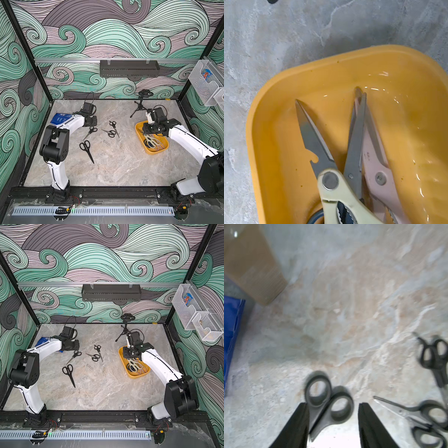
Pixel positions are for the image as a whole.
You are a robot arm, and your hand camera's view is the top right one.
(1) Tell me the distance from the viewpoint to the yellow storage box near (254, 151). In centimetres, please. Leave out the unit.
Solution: 16.0
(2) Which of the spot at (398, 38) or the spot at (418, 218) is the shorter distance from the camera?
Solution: spot at (418, 218)
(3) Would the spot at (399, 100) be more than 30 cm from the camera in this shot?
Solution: no
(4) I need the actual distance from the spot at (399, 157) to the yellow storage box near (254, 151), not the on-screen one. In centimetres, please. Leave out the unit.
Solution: 14.6
